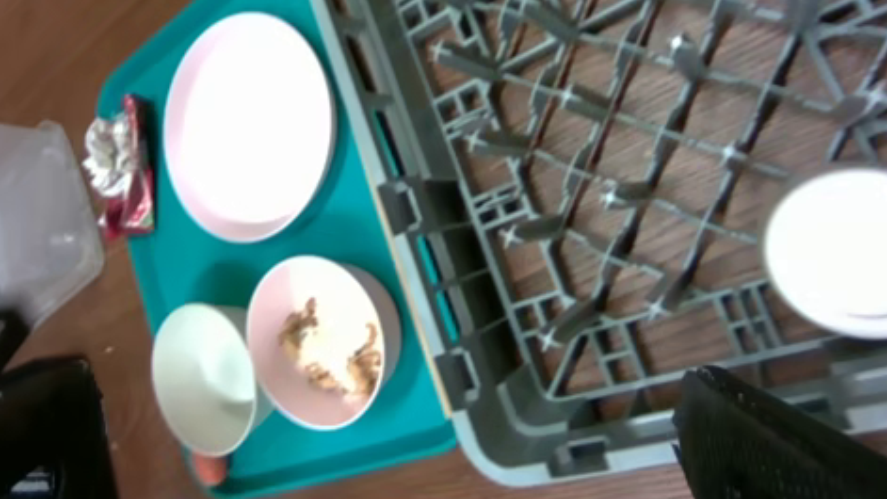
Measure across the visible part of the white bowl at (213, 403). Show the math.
True size ≈ 12.1 cm
Opposite edges: (186, 305), (228, 453)
Size in the image = √((228 - 186)² + (453 - 305)²) = 154 px
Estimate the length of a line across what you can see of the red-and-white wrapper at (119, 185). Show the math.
True size ≈ 11.2 cm
Opposite edges: (113, 117), (124, 235)
Size in the image = √((124 - 113)² + (235 - 117)²) = 119 px
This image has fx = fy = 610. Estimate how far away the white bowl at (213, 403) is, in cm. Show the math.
Depth = focal length × true size / size in the image = 610 × 12.1 / 154 = 47.9 cm
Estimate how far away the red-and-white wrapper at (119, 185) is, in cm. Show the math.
Depth = focal length × true size / size in the image = 610 × 11.2 / 119 = 57.4 cm
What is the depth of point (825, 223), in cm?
20.6
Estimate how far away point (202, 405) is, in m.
0.52
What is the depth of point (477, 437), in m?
0.31
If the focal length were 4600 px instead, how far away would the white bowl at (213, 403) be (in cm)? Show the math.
Depth = focal length × true size / size in the image = 4600 × 12.1 / 154 = 361.4 cm
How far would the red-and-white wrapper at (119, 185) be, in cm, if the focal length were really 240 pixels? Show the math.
Depth = focal length × true size / size in the image = 240 × 11.2 / 119 = 22.6 cm
